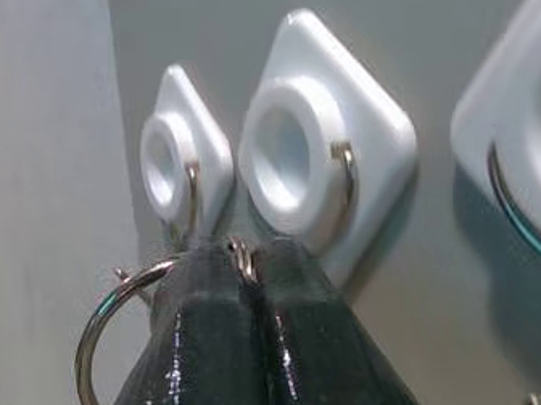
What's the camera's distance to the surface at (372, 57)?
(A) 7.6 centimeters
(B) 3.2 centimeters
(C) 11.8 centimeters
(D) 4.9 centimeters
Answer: C
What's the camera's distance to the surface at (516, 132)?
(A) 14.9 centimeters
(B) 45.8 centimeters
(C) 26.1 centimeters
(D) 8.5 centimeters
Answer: D
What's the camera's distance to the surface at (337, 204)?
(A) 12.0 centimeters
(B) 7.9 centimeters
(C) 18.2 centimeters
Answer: A
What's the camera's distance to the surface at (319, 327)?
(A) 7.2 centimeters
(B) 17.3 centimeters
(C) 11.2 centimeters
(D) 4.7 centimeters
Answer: A
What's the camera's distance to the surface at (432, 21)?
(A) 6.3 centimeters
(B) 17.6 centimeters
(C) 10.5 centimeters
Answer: C
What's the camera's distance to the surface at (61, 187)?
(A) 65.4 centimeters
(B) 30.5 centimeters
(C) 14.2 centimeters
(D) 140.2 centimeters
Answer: B
